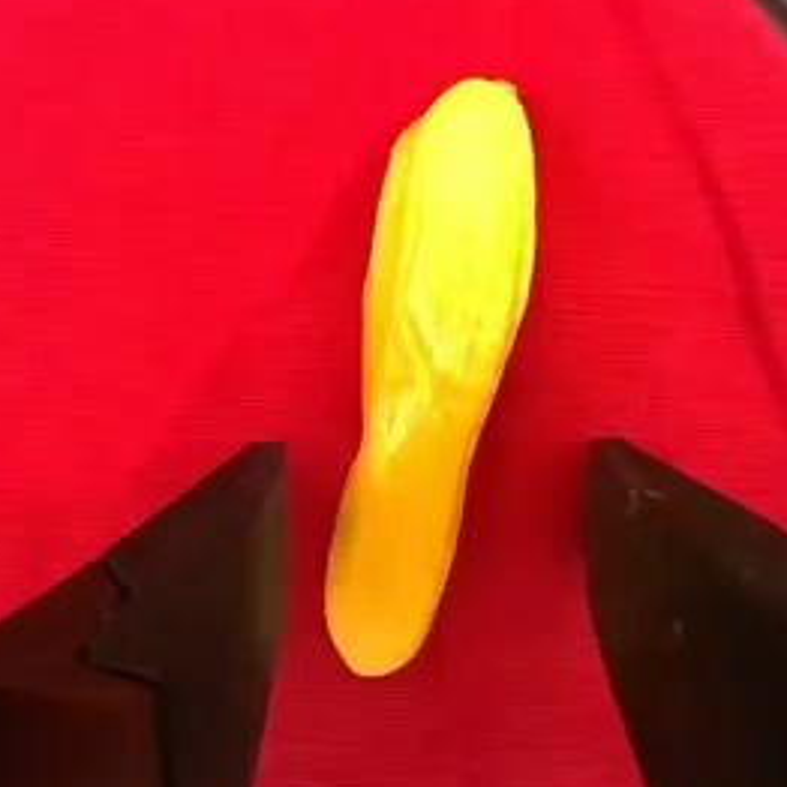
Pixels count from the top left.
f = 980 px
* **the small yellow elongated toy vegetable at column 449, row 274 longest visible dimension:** 6.4 centimeters
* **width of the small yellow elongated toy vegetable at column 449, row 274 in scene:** 1.4 centimeters
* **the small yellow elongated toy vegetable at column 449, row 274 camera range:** 10.1 centimeters
